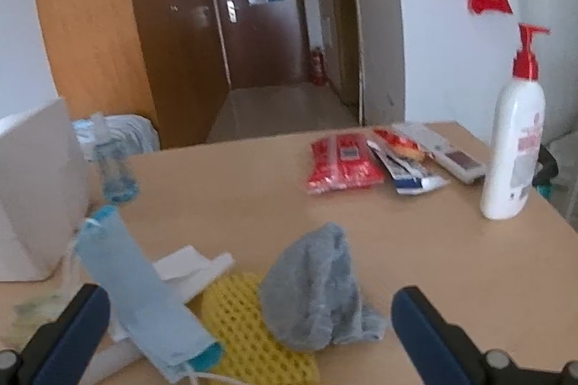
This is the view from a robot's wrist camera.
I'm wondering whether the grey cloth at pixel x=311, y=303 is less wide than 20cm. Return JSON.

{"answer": true}

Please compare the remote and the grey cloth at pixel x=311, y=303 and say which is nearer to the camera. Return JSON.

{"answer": "grey cloth"}

